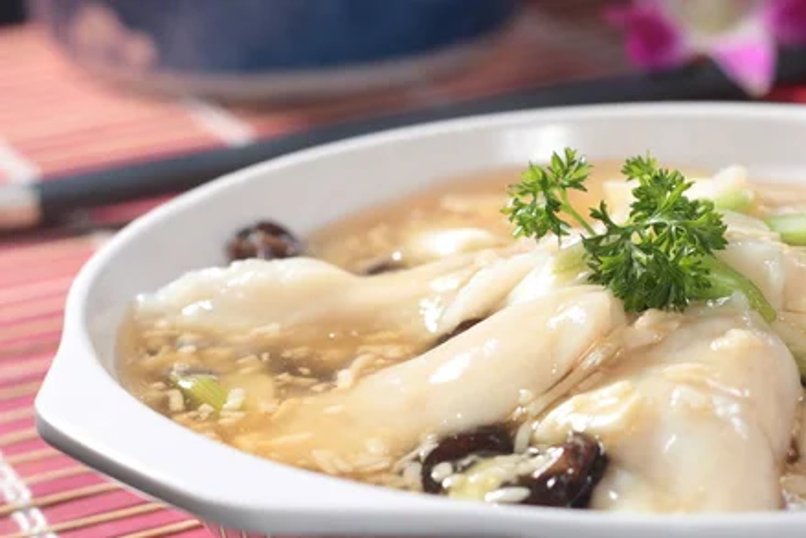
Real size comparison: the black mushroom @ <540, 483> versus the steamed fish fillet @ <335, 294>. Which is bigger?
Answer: the steamed fish fillet
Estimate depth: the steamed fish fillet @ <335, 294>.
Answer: 46.2 centimeters
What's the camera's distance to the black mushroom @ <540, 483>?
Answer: 37.9 centimeters
